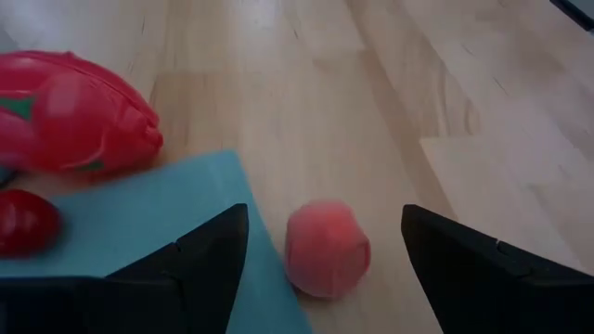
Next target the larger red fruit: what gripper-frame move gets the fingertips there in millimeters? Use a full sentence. Getting the fingertips onto the larger red fruit requires moving 90 millimetres left, 35 millimetres up and 5 millimetres forward.
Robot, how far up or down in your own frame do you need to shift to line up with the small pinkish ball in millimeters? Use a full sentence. Seen from the wrist camera, the small pinkish ball sits off the gripper axis vertically, at 2 millimetres down.
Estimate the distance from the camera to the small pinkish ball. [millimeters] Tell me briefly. The depth of the small pinkish ball is 98 millimetres.
